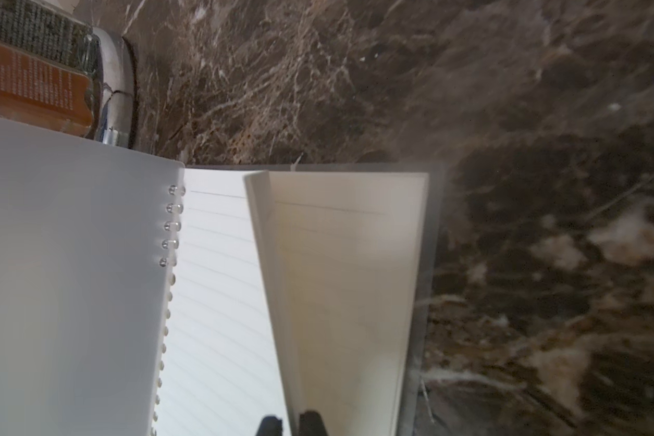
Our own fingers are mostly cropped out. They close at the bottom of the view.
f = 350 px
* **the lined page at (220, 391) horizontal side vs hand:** left
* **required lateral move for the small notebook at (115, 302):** left
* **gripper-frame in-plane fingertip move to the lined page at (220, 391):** left: 3.4 centimeters, down: 5.3 centimeters
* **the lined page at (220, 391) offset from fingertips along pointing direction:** 5.7 centimeters
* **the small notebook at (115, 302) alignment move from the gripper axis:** left: 8.9 centimeters, down: 2.1 centimeters
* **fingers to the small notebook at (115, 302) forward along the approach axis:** 8.1 centimeters
